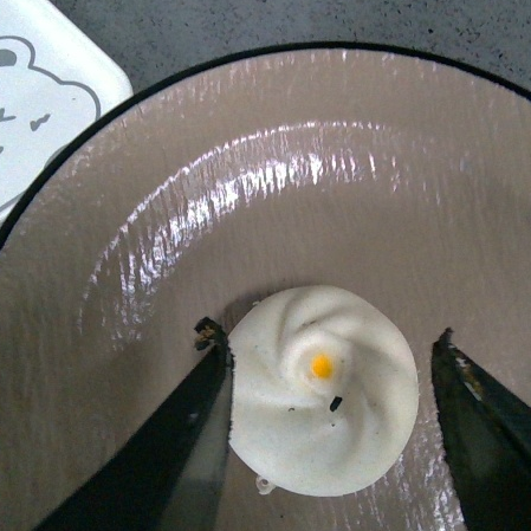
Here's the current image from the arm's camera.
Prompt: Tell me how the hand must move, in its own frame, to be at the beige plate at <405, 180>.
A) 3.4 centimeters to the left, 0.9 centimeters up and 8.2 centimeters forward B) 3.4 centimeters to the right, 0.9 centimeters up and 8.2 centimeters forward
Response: B

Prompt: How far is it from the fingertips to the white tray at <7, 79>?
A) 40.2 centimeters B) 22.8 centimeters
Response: B

